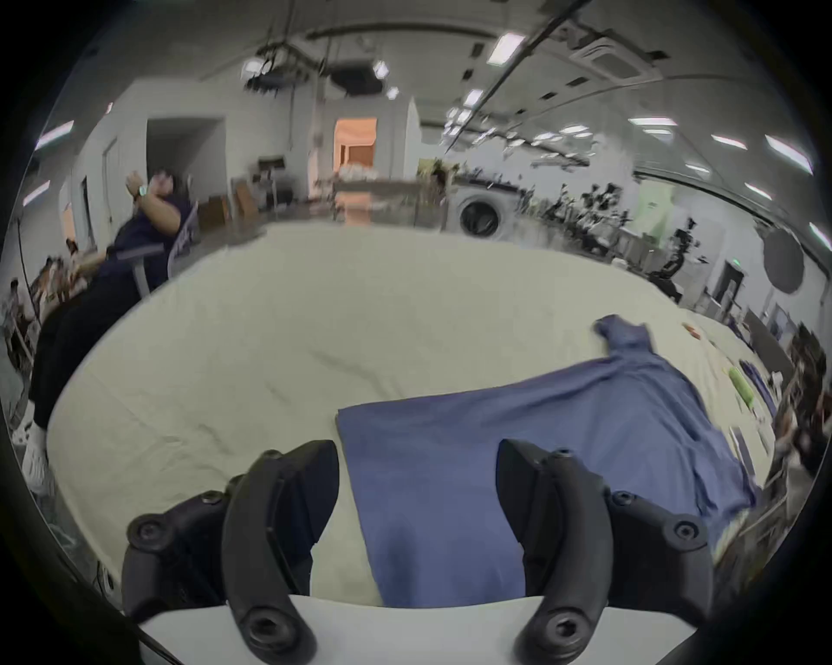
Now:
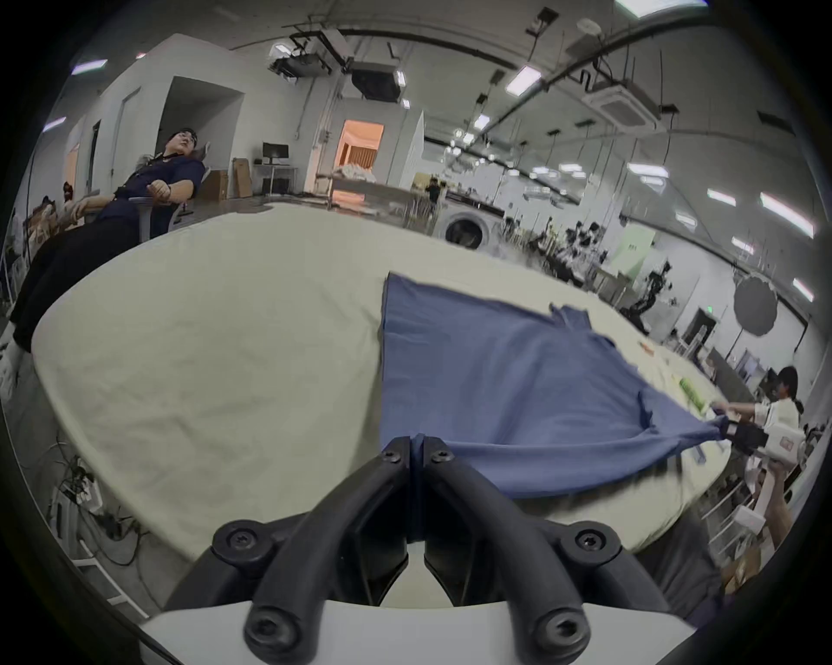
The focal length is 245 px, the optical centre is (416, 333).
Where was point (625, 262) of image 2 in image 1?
[648, 221]
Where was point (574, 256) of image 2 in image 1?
[595, 222]
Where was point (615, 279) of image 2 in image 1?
[640, 240]
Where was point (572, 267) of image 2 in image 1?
[595, 233]
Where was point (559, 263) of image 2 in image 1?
[581, 231]
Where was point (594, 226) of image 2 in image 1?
[610, 187]
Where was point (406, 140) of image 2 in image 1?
[401, 129]
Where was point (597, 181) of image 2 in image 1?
[603, 139]
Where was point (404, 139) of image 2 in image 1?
[398, 129]
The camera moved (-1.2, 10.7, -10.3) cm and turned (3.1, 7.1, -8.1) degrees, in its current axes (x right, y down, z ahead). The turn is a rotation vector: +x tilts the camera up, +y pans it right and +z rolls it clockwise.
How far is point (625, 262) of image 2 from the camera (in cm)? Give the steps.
Same point in image 1: (648, 221)
Lens distortion: too large to triangulate
Estimated depth ≈ 405.3 cm
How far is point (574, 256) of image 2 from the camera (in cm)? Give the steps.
Same point in image 1: (595, 222)
Lens distortion: too large to triangulate
Estimated depth ≈ 440.4 cm
